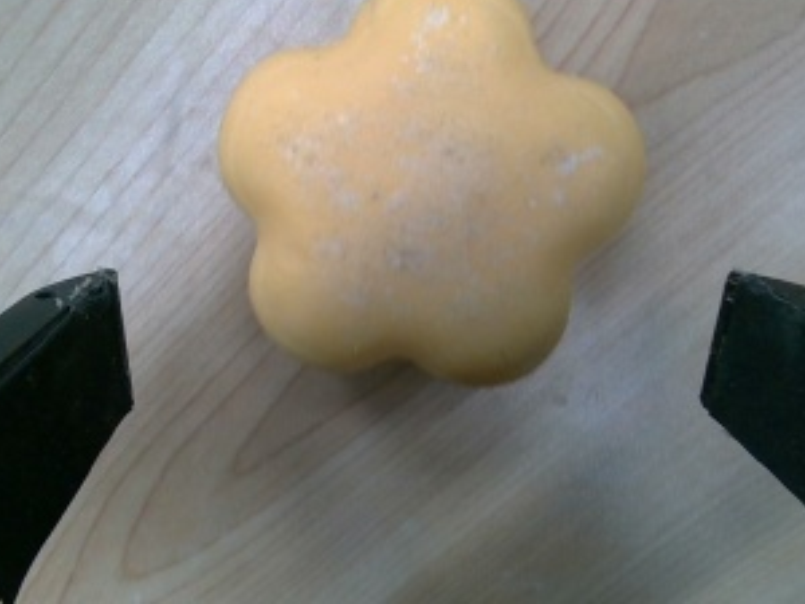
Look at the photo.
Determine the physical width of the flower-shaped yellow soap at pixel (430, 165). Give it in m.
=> 0.058
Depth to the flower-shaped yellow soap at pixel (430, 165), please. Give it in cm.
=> 8.1
